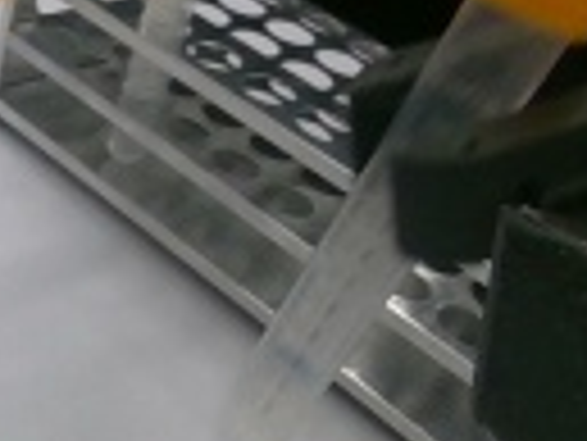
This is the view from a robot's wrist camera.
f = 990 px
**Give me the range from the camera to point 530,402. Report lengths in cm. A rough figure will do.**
about 10 centimeters

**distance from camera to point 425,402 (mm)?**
about 322 millimeters

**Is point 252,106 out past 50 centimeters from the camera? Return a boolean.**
false

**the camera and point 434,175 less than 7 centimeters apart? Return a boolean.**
false

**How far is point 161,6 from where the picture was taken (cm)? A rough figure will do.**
about 34 centimeters

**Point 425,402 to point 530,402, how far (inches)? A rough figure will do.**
about 9 inches

